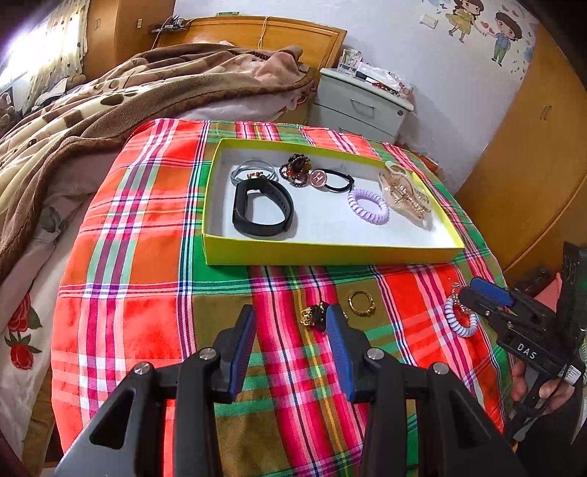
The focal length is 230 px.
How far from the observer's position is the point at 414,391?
0.204 ft

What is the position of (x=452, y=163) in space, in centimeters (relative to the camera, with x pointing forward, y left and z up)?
(106.5, -101.3, 55.7)

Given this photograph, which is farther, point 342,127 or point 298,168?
point 342,127

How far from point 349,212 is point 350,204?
0.011 meters

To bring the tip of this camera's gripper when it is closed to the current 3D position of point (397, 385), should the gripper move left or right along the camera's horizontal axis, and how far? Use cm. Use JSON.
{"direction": "right", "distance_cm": 3.6}

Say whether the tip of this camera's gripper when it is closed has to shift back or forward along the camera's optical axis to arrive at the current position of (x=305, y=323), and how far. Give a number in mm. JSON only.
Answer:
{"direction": "forward", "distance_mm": 23}

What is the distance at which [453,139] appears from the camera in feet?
3.165

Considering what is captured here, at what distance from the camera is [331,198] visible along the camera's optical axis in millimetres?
243

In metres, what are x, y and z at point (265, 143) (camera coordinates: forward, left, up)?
(0.239, 0.029, 0.126)

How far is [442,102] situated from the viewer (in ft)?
2.809

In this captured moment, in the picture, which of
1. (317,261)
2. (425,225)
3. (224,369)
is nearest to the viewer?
(224,369)

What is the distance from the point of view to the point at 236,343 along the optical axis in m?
0.085

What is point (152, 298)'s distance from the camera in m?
0.133

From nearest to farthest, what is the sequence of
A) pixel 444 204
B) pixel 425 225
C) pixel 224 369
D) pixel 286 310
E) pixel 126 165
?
pixel 224 369
pixel 286 310
pixel 126 165
pixel 425 225
pixel 444 204

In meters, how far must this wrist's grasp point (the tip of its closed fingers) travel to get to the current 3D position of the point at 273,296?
0.031

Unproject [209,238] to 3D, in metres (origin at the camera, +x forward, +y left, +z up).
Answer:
(0.141, 0.053, 0.009)

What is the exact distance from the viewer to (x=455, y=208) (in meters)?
0.327

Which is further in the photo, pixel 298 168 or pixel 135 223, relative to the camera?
pixel 298 168

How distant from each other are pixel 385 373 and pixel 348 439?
92mm

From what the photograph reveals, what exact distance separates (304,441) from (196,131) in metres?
0.367

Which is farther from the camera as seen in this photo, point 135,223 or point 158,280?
point 135,223

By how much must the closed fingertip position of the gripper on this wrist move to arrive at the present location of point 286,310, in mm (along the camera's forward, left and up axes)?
(26, 3, -7)

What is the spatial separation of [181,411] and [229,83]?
0.663m

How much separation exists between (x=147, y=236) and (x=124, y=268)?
1.38 inches

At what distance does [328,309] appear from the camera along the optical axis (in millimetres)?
116

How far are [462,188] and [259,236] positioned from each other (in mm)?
1521

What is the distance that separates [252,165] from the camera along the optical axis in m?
0.247
